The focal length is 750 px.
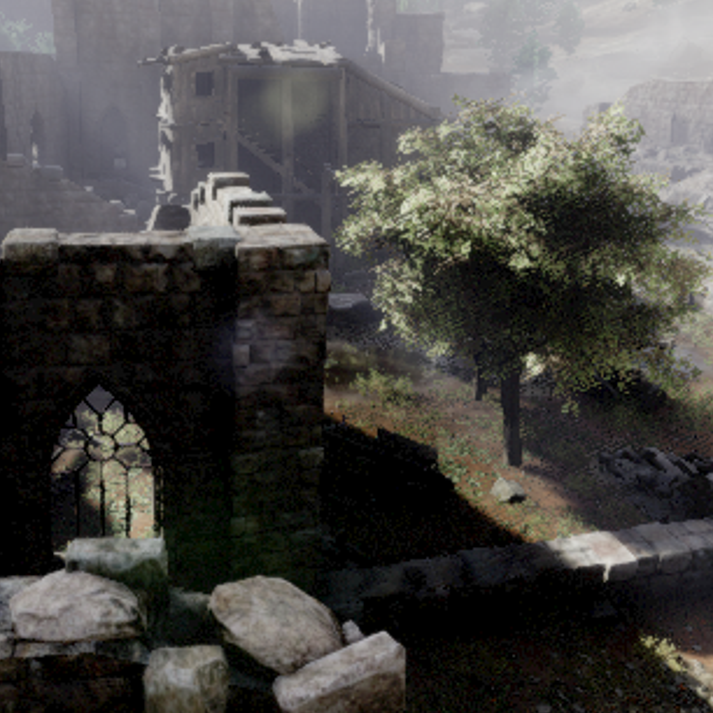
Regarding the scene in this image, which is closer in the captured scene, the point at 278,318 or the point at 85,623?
the point at 85,623

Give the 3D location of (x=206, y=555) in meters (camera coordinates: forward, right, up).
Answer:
(11.80, -2.33, -2.86)

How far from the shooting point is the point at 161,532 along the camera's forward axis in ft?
37.8

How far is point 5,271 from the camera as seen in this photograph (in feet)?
30.4

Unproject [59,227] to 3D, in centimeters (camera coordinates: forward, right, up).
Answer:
(2718, -1147, 498)

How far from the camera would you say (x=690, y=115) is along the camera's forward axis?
47095 mm

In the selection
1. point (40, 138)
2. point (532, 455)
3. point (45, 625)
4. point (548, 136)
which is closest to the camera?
point (45, 625)

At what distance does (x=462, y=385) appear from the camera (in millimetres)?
23250

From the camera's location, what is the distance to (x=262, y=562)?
11.8 m

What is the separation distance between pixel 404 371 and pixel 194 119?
12.9 m

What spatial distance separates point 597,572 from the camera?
14344 millimetres

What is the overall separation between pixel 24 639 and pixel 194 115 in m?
26.6

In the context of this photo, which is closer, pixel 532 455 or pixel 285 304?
pixel 285 304

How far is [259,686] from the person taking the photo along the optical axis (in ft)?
14.3

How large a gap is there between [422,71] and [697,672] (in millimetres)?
49317

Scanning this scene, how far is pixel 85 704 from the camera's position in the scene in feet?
13.5

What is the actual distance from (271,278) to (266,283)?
90mm

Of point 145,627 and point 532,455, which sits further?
point 532,455

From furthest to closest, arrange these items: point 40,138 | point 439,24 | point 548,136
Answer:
point 439,24, point 40,138, point 548,136

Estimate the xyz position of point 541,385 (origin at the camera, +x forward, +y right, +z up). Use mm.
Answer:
(23960, 5449, -618)

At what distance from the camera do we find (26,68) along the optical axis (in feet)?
112

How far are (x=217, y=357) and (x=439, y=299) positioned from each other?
6824mm

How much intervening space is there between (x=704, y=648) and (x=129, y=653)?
12.5 meters
